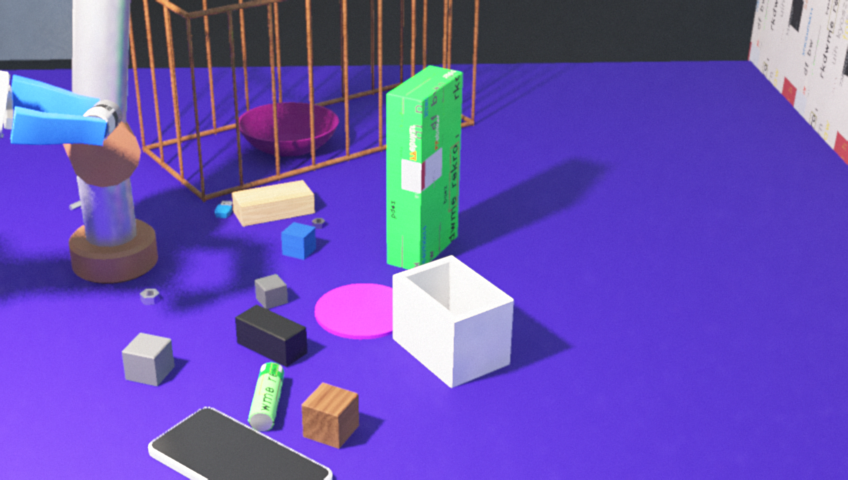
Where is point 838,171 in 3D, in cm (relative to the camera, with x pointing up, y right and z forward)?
(8.4, 51.0, 140.5)

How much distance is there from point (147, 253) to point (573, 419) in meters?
0.469

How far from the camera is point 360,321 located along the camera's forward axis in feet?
3.571

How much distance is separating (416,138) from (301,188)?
0.225m

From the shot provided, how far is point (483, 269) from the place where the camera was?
1185 mm

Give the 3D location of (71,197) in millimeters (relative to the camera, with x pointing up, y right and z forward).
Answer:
(49, -406, 1315)

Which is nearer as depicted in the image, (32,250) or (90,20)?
(90,20)

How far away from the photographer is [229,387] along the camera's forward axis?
39.41 inches

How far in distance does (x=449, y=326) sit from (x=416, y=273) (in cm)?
8.3

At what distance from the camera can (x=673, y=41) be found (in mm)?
3831

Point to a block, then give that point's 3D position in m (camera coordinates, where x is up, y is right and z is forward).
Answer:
[271,335], at (-0.085, -0.136, 1.022)

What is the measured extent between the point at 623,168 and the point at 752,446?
1.741ft

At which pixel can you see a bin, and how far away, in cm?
[445,333], 98.8 cm

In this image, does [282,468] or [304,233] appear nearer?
[282,468]

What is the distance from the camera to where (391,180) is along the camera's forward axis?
1.143 m

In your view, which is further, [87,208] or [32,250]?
[32,250]

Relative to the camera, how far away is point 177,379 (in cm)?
101.0

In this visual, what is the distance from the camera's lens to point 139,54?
3649mm

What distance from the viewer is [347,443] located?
3.072 feet
